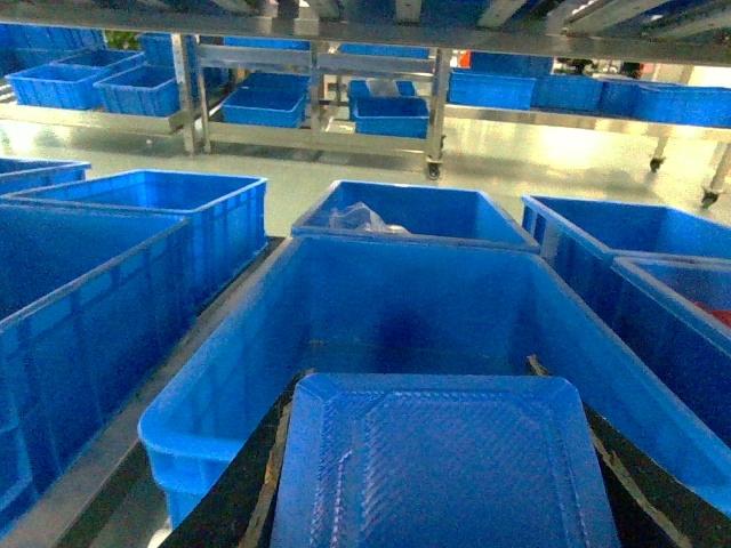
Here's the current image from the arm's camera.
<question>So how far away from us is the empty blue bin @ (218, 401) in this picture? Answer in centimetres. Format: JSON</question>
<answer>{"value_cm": 31.8}</answer>
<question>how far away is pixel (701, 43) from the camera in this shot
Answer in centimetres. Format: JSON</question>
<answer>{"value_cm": 84.0}</answer>
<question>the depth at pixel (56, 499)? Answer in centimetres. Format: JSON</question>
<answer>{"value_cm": 36.5}</answer>
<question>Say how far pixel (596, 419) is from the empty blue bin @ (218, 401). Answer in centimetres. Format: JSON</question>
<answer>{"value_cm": 28.9}</answer>
